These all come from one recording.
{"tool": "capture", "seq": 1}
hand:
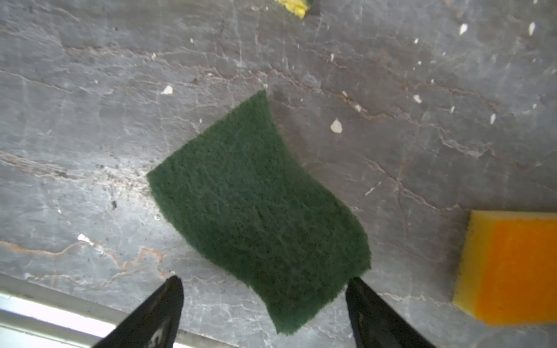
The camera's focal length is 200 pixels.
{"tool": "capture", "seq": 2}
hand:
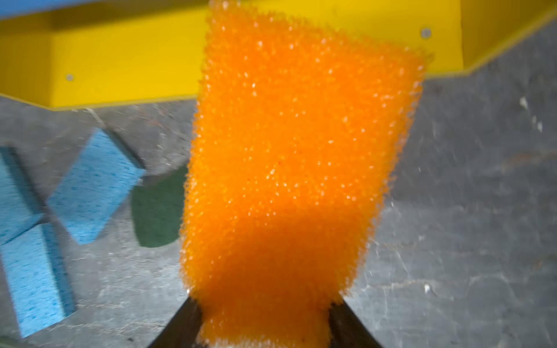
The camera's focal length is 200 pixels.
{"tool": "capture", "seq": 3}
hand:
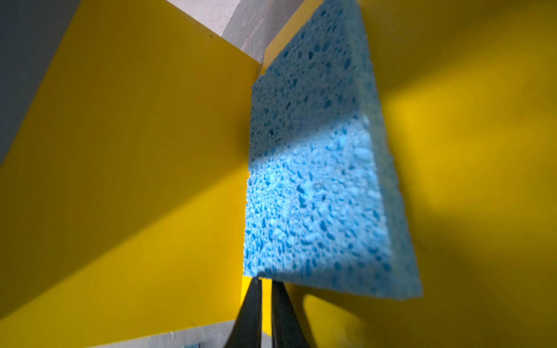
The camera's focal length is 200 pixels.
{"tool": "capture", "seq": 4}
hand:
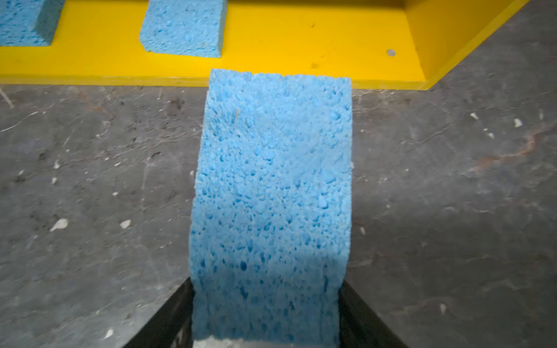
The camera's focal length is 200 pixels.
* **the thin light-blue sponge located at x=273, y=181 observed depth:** 88 mm.
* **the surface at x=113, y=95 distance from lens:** 193 mm.
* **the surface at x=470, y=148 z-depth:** 198 mm.
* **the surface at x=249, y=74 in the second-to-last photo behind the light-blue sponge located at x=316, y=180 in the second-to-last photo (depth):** 91 mm.
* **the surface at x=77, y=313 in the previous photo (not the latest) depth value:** 80 mm.
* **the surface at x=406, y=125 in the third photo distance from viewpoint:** 67 mm.
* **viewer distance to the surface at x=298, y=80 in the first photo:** 112 mm.
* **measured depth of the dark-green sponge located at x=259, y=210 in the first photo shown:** 98 mm.
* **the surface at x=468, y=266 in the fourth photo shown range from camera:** 166 mm.
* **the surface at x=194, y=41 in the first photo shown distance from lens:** 103 mm.
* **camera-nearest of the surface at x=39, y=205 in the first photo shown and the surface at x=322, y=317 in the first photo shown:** The surface at x=39, y=205 in the first photo shown.
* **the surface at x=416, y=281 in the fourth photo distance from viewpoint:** 160 mm.
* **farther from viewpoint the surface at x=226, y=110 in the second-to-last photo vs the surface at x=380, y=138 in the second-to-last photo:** The surface at x=226, y=110 in the second-to-last photo.
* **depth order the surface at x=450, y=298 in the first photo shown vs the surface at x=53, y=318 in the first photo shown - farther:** The surface at x=450, y=298 in the first photo shown.
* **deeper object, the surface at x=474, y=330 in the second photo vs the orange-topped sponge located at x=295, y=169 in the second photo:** The surface at x=474, y=330 in the second photo.
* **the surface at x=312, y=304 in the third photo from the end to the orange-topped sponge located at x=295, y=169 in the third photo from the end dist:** 45 mm.
